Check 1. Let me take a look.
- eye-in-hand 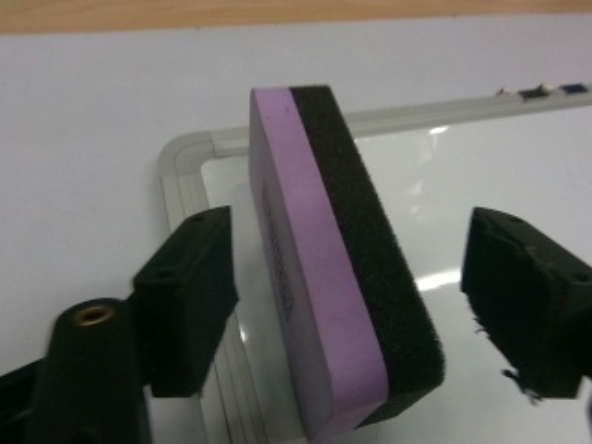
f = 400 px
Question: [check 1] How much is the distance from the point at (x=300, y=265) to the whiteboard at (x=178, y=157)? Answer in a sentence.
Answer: As the crow flies, the point at (x=300, y=265) to the whiteboard at (x=178, y=157) is 0.105 meters.

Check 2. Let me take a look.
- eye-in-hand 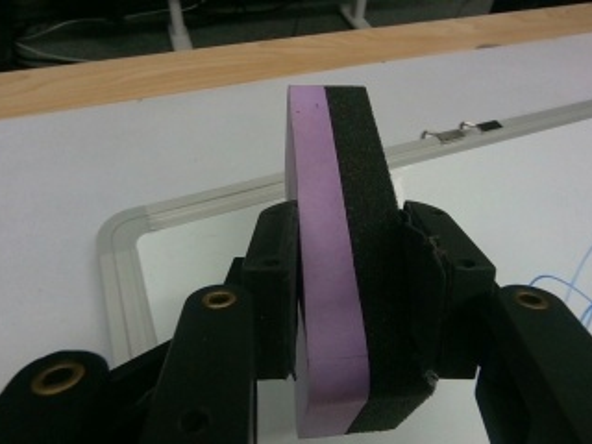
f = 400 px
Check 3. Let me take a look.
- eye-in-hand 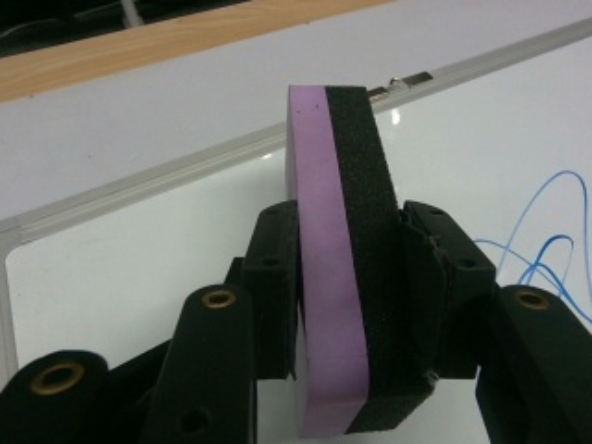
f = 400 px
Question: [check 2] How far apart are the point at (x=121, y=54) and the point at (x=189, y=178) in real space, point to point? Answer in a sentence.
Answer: Taking depth into account, the point at (x=121, y=54) and the point at (x=189, y=178) are 1.496 meters apart.

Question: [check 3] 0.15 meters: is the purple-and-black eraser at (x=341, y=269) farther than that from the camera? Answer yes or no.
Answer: no

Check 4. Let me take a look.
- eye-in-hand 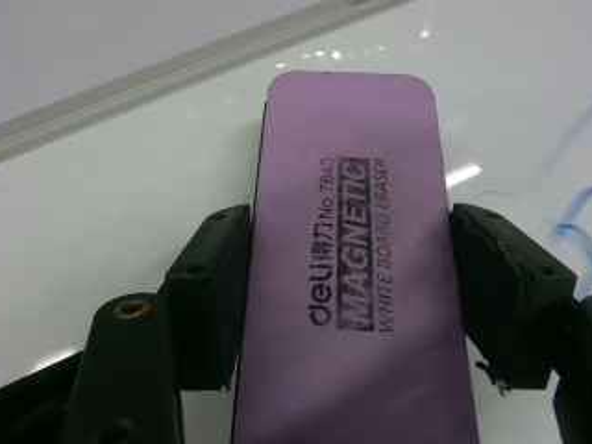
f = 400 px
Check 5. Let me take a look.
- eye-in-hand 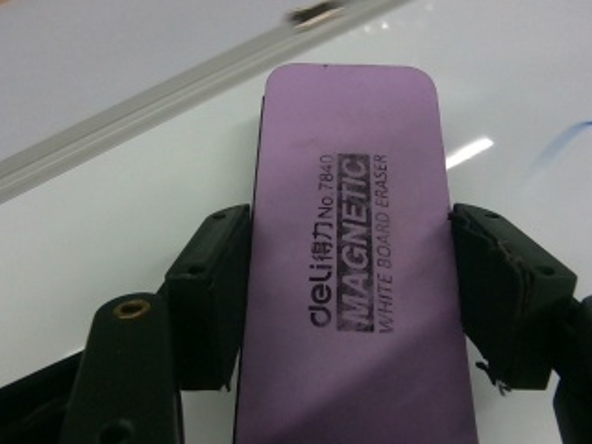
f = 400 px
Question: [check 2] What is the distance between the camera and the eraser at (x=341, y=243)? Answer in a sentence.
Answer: The eraser at (x=341, y=243) has a depth from the camera of 0.089 meters.

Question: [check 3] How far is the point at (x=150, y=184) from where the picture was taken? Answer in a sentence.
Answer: Seen from the camera, the point at (x=150, y=184) lies at a depth of 0.201 meters.

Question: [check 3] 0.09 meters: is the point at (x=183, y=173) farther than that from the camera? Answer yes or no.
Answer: yes

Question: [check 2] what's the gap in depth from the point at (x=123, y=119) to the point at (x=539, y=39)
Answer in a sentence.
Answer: The camera's distance to the point at (x=539, y=39) is greater than its distance to the point at (x=123, y=119) by 0.143 meters.

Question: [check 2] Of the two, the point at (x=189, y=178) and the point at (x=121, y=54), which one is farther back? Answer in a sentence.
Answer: Between the point at (x=189, y=178) and the point at (x=121, y=54), the more distant from the lens is the point at (x=121, y=54).

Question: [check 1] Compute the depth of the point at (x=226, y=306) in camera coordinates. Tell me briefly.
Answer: The point at (x=226, y=306) is at a depth of 0.093 meters.

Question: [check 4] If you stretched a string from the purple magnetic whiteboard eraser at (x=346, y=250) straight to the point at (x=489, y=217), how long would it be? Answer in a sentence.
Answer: The segment joining the purple magnetic whiteboard eraser at (x=346, y=250) and the point at (x=489, y=217) has a length of 0.032 meters.

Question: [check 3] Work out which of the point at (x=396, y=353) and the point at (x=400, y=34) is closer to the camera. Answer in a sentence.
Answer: Of the point at (x=396, y=353) and the point at (x=400, y=34), the one in front from the camera's view is the point at (x=396, y=353).

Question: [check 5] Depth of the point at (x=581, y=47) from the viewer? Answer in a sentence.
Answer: By my estimate, the point at (x=581, y=47) is 0.149 meters from the camera.

